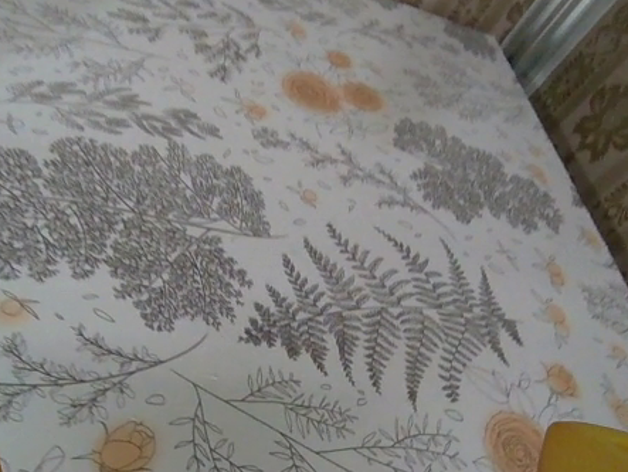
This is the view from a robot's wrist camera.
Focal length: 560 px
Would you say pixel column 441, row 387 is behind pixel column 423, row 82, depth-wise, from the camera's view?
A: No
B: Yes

A: No

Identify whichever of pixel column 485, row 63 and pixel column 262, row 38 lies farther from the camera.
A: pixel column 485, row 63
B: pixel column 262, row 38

A: pixel column 485, row 63

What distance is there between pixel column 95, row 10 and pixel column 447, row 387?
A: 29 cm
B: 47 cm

A: 29 cm

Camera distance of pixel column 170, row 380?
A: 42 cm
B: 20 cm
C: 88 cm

B: 20 cm

